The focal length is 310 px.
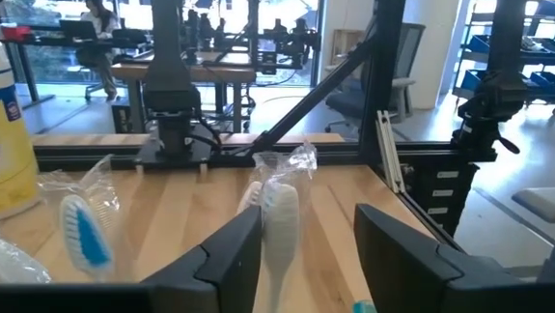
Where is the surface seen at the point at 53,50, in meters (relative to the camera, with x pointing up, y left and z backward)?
(1.281, 2.714, -3.804)

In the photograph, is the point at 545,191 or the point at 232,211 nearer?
the point at 232,211

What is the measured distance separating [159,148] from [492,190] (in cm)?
246.3

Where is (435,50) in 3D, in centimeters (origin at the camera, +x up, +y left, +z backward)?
(134.1, -200.8, -391.3)

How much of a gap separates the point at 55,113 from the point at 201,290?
13.835 ft

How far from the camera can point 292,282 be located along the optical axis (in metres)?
0.324

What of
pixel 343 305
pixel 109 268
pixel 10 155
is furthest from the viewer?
pixel 10 155

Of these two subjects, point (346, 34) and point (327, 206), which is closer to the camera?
point (327, 206)

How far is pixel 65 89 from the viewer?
399.5cm

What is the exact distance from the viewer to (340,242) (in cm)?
38.6

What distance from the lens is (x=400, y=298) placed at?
0.242ft

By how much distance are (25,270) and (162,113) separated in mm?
420

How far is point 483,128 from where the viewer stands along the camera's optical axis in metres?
0.617

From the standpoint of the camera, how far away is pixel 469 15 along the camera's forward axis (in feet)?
13.256

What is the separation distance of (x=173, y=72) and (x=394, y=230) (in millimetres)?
488

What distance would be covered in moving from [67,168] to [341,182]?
47.3cm

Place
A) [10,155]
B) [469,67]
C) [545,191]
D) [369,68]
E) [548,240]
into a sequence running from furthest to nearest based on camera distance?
[469,67]
[548,240]
[545,191]
[369,68]
[10,155]

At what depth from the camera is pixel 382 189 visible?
52.1 centimetres

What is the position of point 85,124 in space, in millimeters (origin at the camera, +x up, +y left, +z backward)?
(324, 1925, -3146)

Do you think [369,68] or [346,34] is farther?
[346,34]

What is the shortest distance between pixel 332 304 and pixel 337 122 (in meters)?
3.093

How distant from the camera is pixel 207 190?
0.497m

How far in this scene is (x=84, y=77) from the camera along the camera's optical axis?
3986mm
